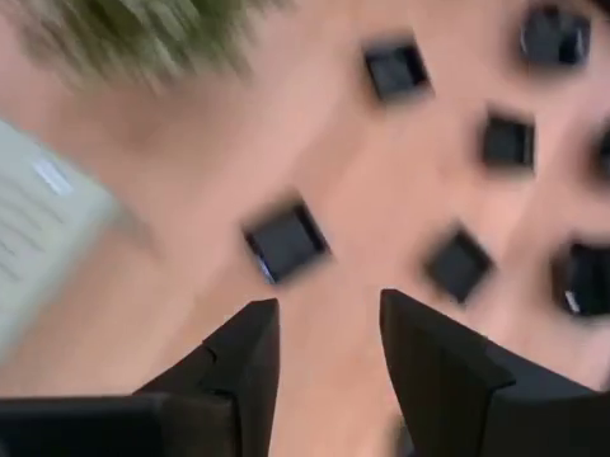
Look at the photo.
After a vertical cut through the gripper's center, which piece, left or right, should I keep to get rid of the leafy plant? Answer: Right
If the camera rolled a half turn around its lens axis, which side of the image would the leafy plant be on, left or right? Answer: Right
